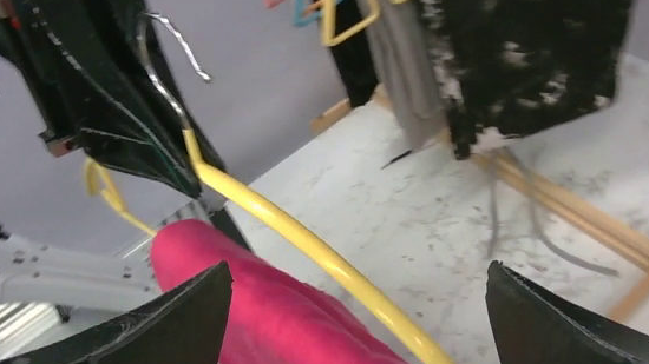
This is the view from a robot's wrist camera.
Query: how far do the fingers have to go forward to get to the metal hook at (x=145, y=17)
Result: 0.160 metres
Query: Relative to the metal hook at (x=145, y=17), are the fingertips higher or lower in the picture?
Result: lower
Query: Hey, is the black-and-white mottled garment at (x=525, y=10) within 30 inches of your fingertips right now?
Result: yep
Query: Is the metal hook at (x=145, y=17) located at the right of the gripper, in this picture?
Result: nope
